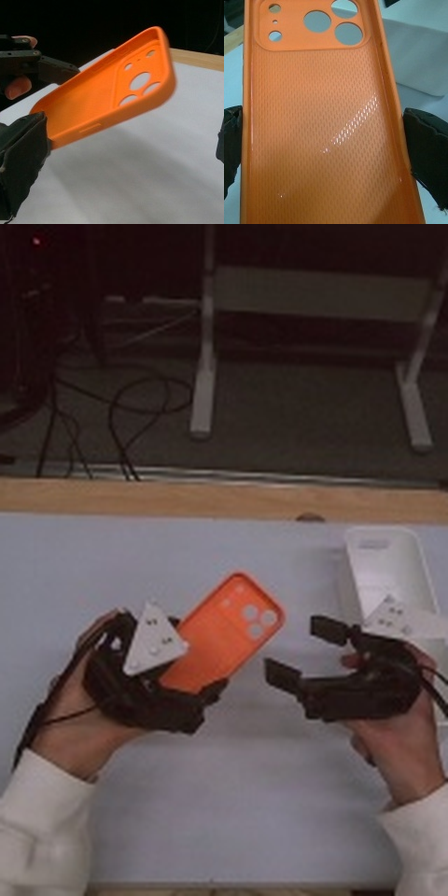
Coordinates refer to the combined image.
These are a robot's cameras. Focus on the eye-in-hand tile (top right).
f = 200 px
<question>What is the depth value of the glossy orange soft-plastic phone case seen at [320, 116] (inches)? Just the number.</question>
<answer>3.7</answer>
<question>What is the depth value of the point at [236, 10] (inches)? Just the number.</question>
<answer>72.2</answer>
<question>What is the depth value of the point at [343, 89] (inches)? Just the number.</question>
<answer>4.0</answer>
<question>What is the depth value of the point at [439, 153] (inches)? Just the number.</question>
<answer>2.9</answer>
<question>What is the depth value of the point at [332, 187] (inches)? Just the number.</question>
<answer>3.4</answer>
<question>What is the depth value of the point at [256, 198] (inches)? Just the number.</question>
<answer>3.1</answer>
